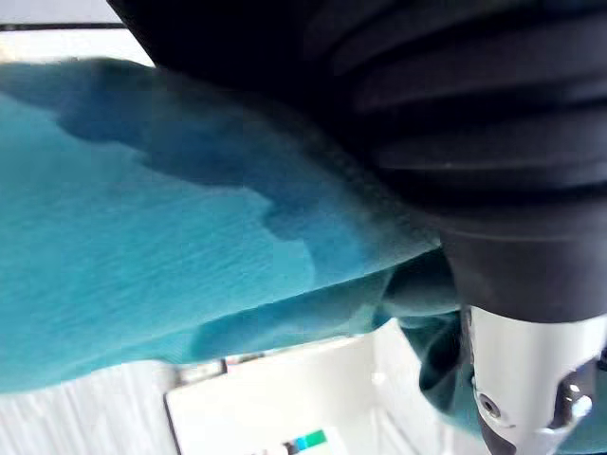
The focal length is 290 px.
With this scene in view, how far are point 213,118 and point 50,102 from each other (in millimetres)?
30

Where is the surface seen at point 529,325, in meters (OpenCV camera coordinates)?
(0.047, 0.019, 0.062)

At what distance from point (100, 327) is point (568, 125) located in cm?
8.4

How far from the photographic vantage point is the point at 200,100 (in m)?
0.065

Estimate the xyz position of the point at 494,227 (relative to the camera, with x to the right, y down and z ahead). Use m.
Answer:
(0.035, -0.002, 0.055)

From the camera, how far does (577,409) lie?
70 millimetres

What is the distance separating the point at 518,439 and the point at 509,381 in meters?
0.020

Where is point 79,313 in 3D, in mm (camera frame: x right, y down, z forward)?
(-39, 13, 49)

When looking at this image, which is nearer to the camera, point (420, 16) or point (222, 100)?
point (420, 16)

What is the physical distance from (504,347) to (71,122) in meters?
0.103

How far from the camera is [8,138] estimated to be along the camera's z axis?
0.161 ft

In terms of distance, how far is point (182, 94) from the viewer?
6.4cm

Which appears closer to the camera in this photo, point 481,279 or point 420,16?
point 420,16

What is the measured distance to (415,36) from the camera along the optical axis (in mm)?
46

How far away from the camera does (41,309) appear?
4.7cm

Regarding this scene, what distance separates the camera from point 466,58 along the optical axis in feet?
0.147

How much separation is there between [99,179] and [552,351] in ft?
0.322

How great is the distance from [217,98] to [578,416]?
11.8cm

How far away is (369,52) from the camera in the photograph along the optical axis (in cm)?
5.1

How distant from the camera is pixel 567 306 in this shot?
5.6cm
